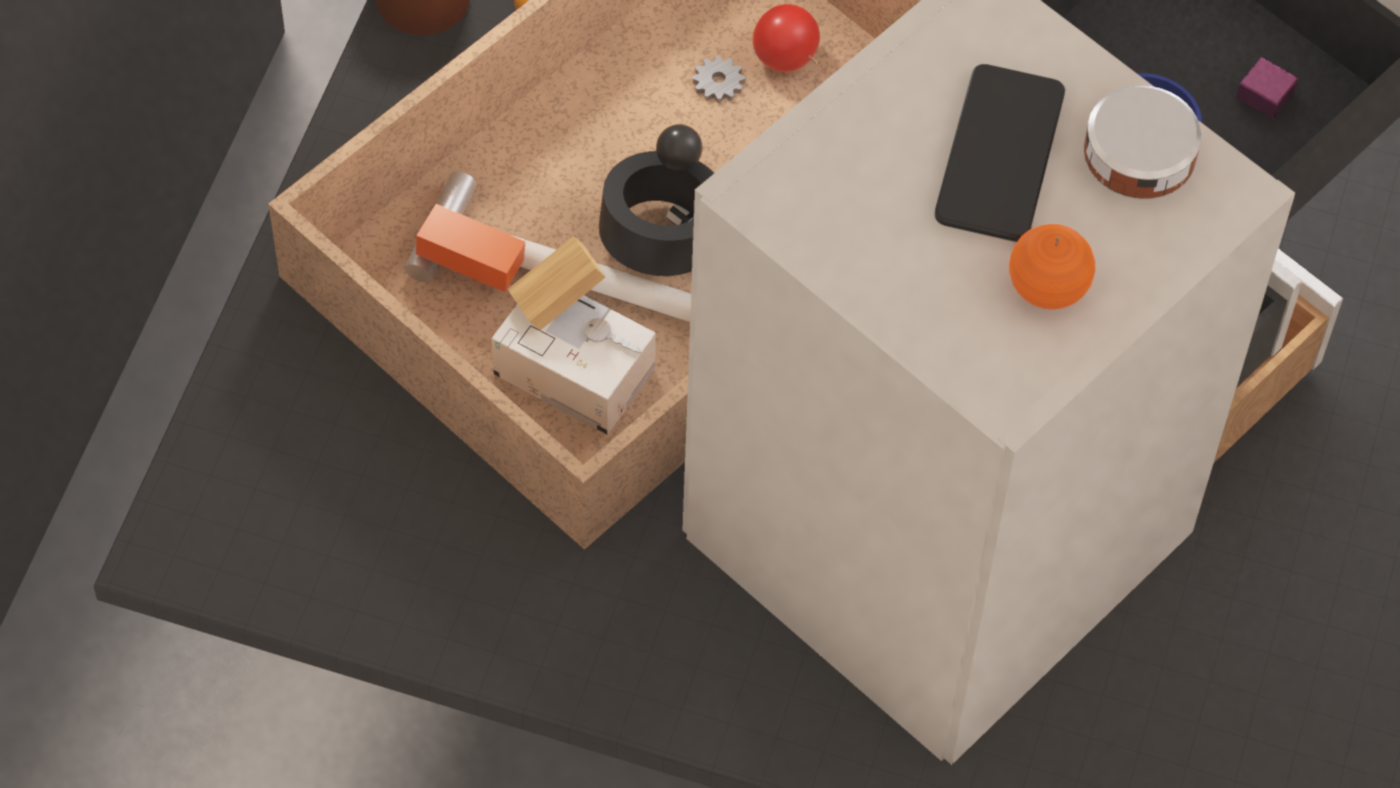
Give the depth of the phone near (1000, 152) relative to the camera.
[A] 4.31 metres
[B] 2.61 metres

[B] 2.61 metres

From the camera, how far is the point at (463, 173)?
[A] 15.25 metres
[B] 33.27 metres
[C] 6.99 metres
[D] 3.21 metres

[D] 3.21 metres

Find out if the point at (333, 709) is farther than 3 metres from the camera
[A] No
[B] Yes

[B] Yes

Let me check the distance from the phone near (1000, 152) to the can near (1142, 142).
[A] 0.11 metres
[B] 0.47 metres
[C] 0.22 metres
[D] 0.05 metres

[A] 0.11 metres

